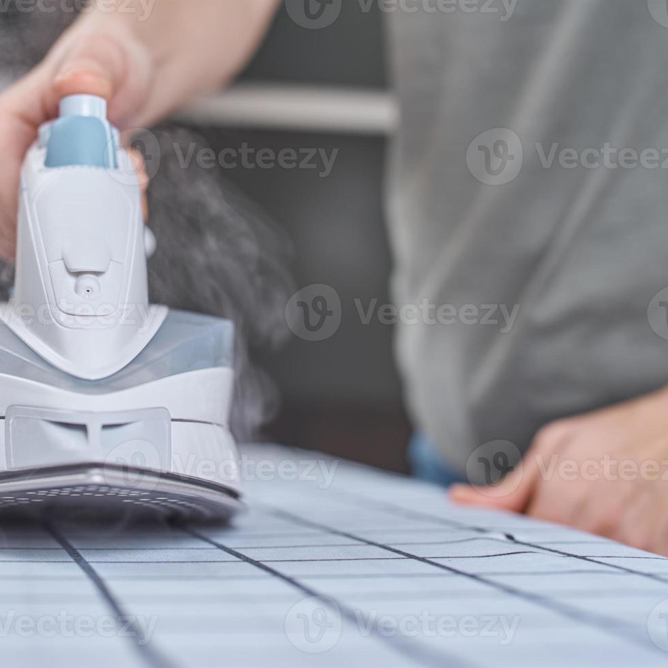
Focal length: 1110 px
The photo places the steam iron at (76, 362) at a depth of 15 in.
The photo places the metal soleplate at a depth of 15 in.
